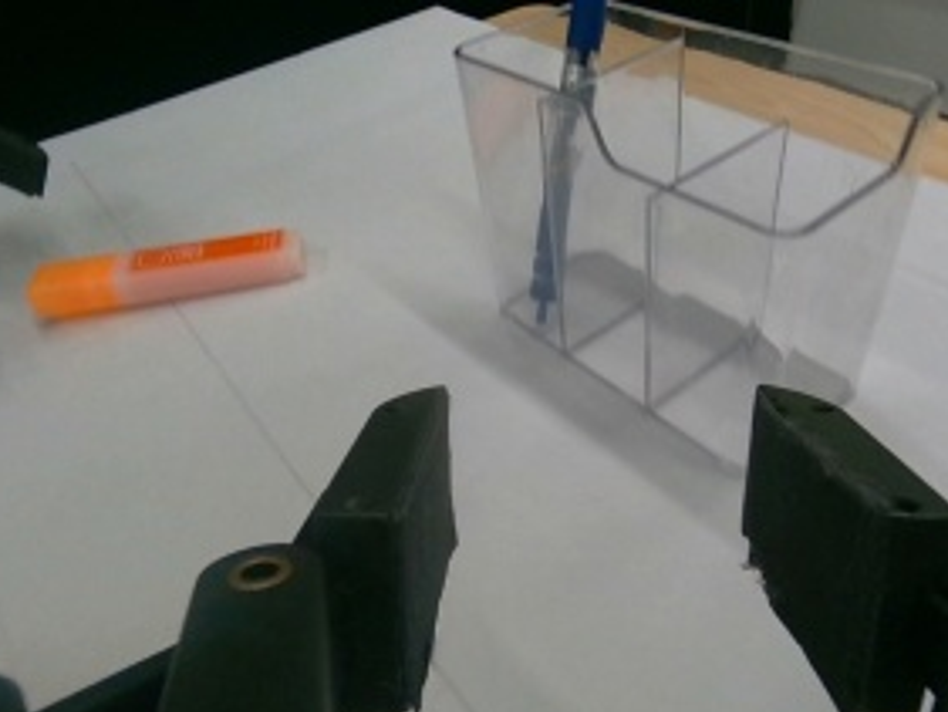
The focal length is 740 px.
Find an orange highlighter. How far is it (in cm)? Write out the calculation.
Pixel: (92, 285)
Edge pixels: (28, 295), (301, 249)
Apparent size = sqrt((301 - 28)^2 + (295 - 249)^2) = 277 px
Actual size: about 11.5 cm
Distance from the camera = focal length * actual size / apparent size = 740 * 11.5 / 277 = 30.7 cm
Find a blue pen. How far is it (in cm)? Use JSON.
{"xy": [581, 42], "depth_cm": 24.2}
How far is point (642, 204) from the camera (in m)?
0.192
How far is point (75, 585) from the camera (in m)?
0.220
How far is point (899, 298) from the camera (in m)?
0.277
